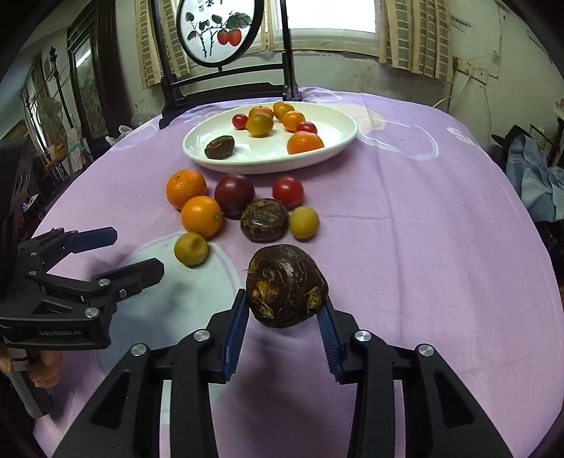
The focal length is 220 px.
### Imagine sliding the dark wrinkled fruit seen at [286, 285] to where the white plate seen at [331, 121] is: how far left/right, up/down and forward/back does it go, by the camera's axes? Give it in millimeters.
78 mm to the right, 214 mm up and 216 mm forward.

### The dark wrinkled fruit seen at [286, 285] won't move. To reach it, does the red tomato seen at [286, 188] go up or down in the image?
Down.

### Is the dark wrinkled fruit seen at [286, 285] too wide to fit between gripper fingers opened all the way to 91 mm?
No.

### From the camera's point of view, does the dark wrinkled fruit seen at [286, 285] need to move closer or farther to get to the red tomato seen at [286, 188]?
Farther.

